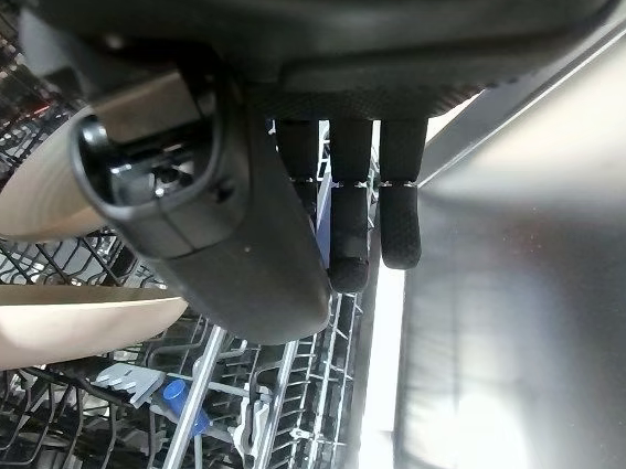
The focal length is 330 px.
1. Please report the distance between the lens and the point at (x=389, y=114). (Unit: millimetres)
84
2. distance camera the point at (x=142, y=150)
(Unit: millimetres)
54
3. What is the distance between the camera and the point at (x=226, y=107)? (Unit: millimetres)
51
4. Distance of the point at (x=528, y=52) from the lens? (Unit: millimetres)
53
